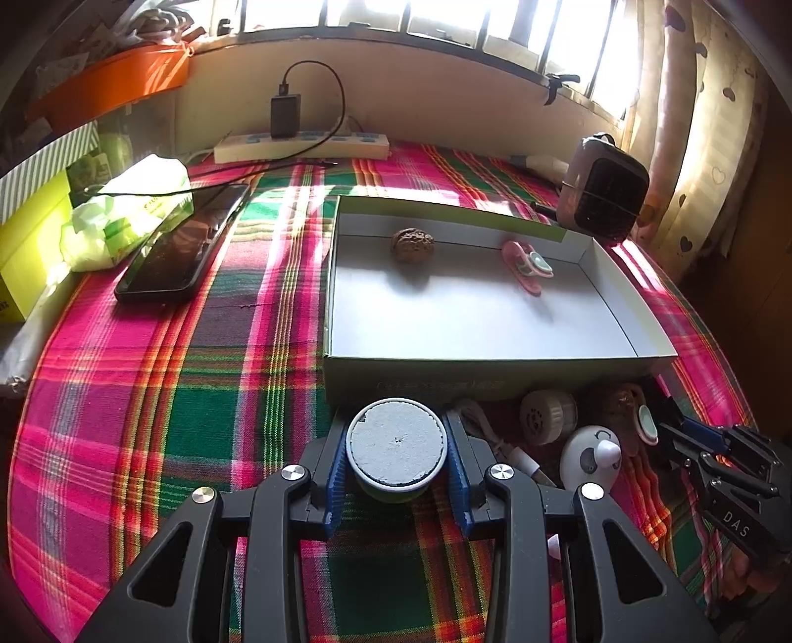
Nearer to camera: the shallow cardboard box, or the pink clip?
The shallow cardboard box
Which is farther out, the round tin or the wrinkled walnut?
The wrinkled walnut
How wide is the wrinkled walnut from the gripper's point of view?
Roughly 2.9 cm
